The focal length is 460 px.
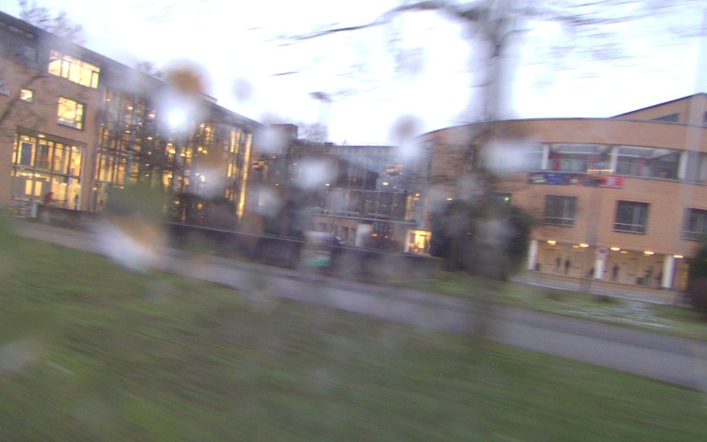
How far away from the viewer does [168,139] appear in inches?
1001

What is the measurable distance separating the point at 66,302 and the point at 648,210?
42.0 meters

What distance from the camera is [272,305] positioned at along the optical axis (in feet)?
24.3

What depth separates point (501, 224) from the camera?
527 centimetres

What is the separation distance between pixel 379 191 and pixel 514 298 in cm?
799

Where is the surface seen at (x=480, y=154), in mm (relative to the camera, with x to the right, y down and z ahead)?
(1432, -714, 5365)

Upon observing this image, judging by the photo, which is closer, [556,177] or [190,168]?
[190,168]

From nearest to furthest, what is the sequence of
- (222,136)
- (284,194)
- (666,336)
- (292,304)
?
(292,304) → (666,336) → (284,194) → (222,136)

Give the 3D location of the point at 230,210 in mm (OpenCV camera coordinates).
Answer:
(-7223, -614, 26665)

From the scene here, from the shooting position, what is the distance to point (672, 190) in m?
37.6

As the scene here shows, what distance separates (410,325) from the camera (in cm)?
677

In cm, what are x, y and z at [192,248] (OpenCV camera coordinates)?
(-601, 96, 1668)

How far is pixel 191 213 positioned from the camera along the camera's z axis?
26136mm

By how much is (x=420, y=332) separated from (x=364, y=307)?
2321 mm

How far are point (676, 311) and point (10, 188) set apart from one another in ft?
137

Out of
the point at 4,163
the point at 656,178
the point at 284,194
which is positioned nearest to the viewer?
the point at 284,194

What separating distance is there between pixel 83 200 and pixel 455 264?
35553 mm

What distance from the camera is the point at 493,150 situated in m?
5.28

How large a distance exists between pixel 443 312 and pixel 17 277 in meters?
7.63

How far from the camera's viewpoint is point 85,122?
39431 mm

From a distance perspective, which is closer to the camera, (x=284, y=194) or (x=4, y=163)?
(x=284, y=194)

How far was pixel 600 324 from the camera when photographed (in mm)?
10137

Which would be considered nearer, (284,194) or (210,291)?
(210,291)
